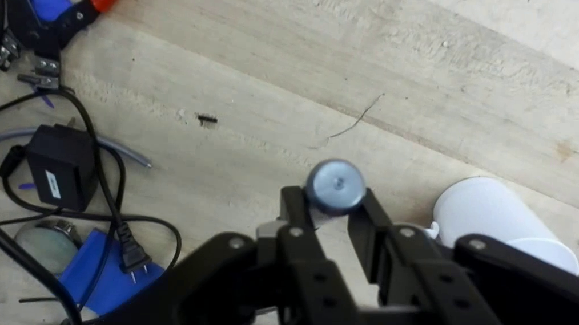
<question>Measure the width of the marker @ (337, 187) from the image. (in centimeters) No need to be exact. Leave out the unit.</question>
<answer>2</answer>
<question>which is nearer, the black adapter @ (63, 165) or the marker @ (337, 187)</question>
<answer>marker</answer>
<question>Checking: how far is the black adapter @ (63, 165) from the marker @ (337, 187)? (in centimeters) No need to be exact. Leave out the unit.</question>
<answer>22</answer>
